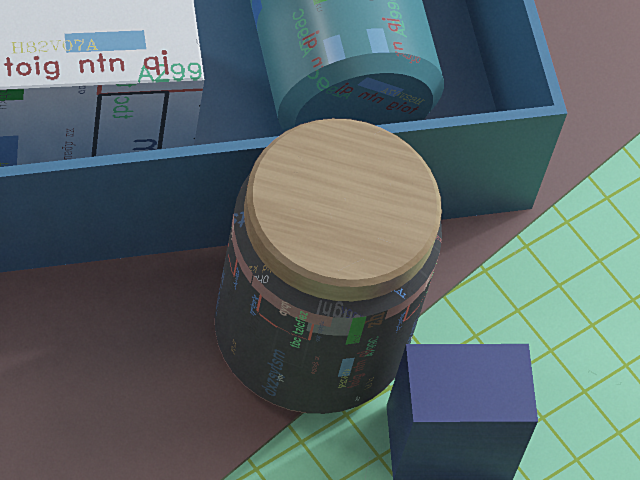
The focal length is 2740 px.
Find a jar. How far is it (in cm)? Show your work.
Location: (327, 265)
Endpoints: (228, 246), (428, 286)
Span in pixels = sqrt((428 - 228)^2 + (286 - 246)^2) = 204 px
Actual span ≈ 7.8 cm
Depth = focal length * actual span / span in pixels = 2740 * 7.8 / 204 = 104.8 cm
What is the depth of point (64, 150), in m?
1.11
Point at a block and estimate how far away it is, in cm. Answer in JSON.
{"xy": [461, 411], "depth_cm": 105.2}
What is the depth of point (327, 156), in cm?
103.7
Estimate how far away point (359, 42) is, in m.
1.11
